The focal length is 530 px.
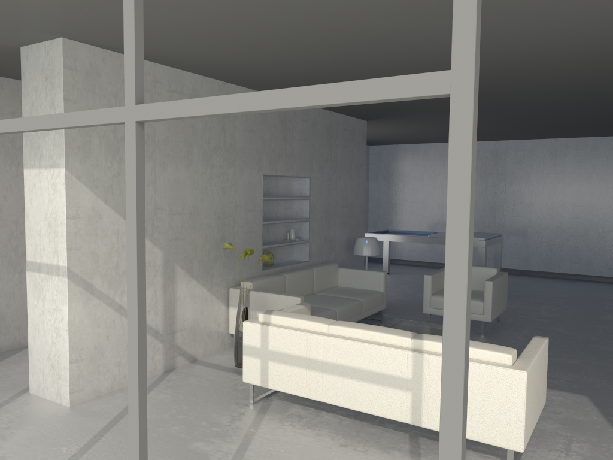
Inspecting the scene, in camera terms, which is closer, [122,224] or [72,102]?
[72,102]

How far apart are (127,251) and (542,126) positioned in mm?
7415

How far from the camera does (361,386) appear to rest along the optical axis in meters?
3.27

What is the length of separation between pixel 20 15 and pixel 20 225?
8.16ft

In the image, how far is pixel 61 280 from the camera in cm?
364

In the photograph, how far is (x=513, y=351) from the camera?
2.91 m

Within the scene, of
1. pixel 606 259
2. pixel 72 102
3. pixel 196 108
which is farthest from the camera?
pixel 606 259

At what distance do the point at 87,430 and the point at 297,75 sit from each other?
3.13m

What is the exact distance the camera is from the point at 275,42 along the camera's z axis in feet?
11.6

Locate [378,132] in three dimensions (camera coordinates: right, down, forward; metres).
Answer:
(1.19, -1.61, 8.76)

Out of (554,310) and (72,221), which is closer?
(72,221)

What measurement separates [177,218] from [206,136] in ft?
2.61

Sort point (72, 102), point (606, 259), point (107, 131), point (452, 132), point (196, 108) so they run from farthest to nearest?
point (606, 259)
point (107, 131)
point (72, 102)
point (196, 108)
point (452, 132)

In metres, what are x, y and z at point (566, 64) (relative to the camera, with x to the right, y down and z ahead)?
(1.98, -1.26, 4.05)

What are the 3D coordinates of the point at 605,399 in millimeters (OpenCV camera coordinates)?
(2213, 1256, 3928)

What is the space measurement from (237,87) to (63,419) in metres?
3.16

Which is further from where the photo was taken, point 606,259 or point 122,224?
point 606,259

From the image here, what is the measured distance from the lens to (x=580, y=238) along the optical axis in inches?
366

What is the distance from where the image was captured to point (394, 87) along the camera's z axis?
1183mm

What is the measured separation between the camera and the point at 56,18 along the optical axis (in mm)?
3101

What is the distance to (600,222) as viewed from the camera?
9.13 meters

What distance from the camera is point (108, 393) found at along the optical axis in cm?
392

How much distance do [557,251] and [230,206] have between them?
272 inches
